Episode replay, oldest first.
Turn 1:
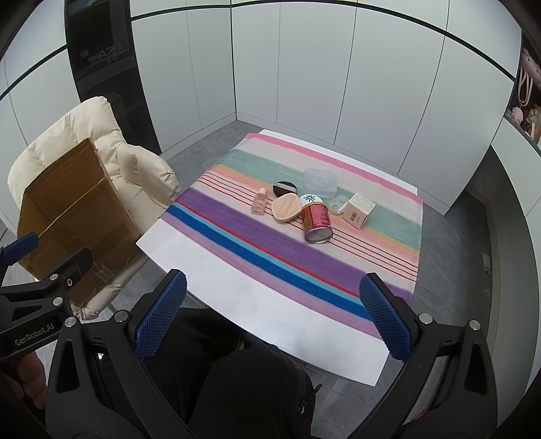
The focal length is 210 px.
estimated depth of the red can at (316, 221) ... 37.2 centimeters.
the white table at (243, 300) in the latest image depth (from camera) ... 32.9 centimeters.
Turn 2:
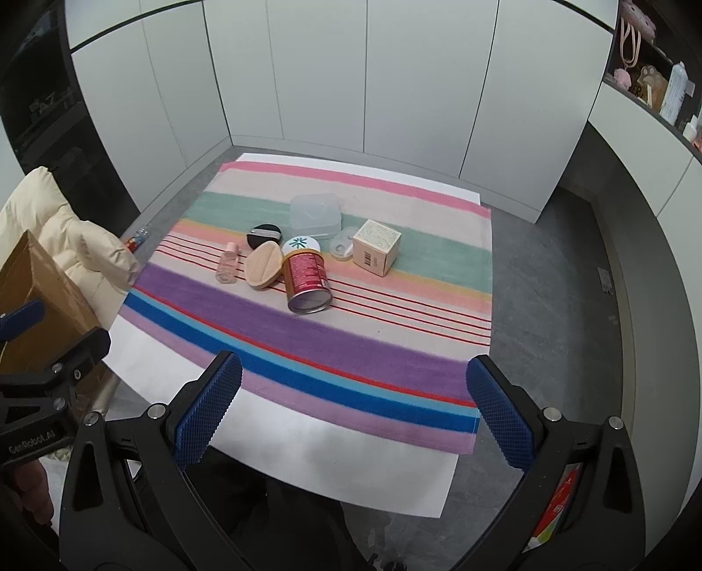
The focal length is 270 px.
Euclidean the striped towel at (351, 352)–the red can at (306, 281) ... 9.8 centimeters.
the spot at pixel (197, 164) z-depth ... 128.2 centimeters.
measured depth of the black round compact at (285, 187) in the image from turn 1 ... 47.4 centimeters.
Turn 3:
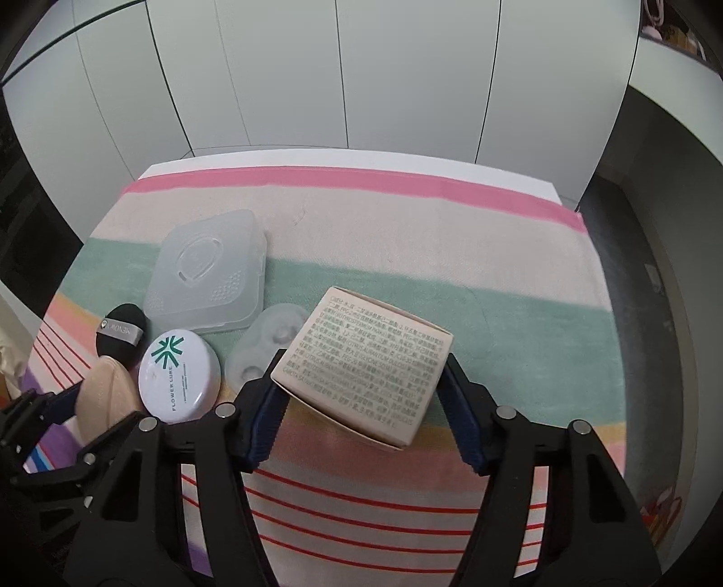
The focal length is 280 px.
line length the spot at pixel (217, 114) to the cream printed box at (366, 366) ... 133.1 centimeters.
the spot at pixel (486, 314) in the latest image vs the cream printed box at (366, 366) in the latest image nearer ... The cream printed box at (366, 366) in the latest image.
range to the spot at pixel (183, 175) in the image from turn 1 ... 123.3 centimeters.
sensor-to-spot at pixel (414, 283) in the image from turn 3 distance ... 16.7 centimeters.
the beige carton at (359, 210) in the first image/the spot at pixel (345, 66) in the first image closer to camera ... The beige carton at (359, 210) in the first image.
